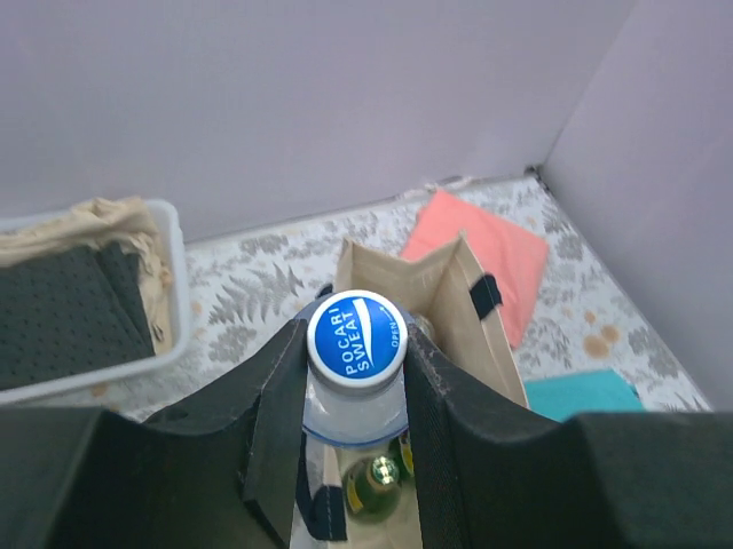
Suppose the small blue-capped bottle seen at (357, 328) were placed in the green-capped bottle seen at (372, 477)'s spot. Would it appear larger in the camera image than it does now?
No.
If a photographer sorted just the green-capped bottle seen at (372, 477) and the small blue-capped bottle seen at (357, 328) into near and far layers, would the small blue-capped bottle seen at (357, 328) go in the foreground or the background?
The foreground.
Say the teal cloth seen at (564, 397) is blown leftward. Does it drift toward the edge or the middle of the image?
The middle.
